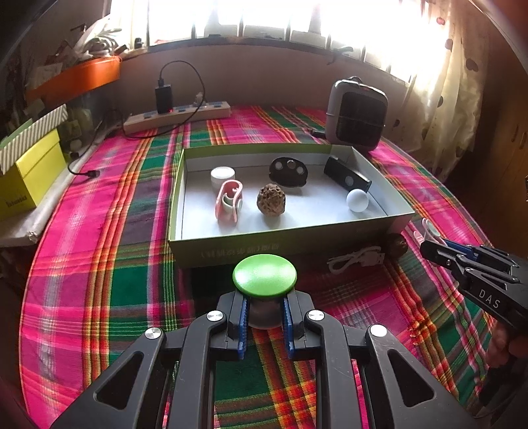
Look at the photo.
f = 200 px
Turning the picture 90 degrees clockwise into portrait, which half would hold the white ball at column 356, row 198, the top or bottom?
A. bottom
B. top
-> A
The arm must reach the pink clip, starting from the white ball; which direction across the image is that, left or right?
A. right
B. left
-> B
